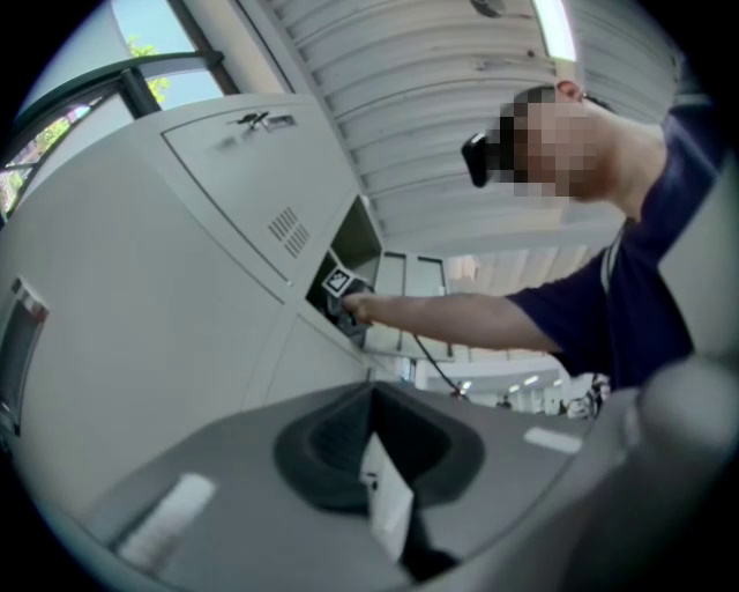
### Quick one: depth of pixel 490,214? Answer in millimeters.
1429 millimeters, roughly.

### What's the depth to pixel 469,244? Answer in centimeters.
It's roughly 149.5 centimeters from the lens.

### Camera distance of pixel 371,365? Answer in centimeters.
Close to 47.9 centimeters.

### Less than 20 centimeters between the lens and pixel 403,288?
No.

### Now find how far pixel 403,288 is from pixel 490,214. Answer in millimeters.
1560 millimeters or so.

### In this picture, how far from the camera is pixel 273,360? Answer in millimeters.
Close to 205 millimeters.

